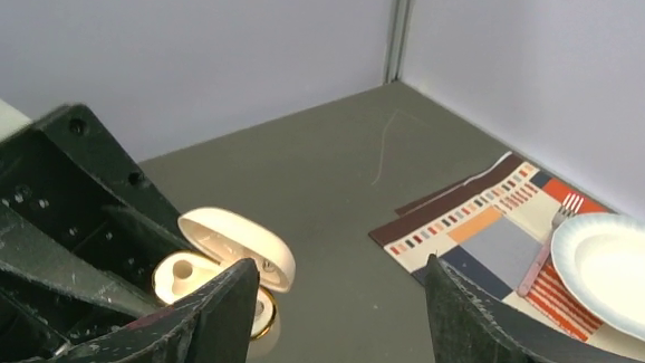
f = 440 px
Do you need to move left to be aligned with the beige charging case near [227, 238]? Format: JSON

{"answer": true}

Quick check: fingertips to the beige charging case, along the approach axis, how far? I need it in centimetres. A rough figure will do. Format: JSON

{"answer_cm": 2}

